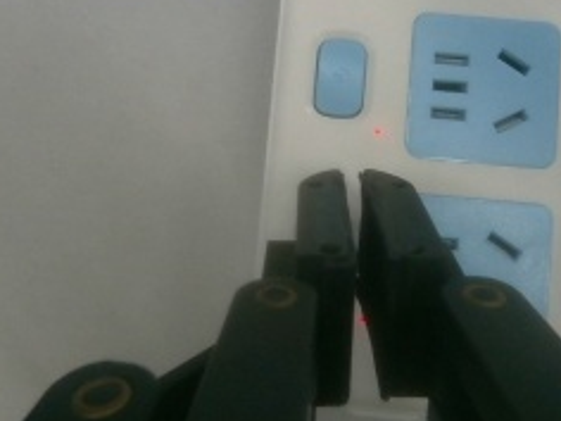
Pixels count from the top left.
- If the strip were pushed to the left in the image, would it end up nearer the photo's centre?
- Yes.
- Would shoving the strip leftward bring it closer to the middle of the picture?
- Yes.
